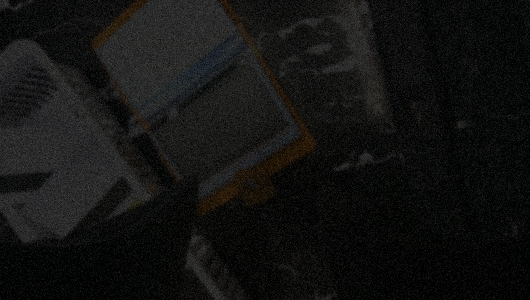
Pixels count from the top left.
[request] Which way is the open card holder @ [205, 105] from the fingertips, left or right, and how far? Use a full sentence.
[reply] Compared with the fingertips, the open card holder @ [205, 105] sits off to the side by 1.4in to the left.
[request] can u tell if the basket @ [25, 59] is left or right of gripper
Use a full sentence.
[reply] Compared with the jaws, the basket @ [25, 59] is off to the left.
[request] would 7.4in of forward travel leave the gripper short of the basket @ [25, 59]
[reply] no
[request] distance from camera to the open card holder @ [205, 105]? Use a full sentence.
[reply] The estimated depth of the open card holder @ [205, 105] from the camera is 7.2in.
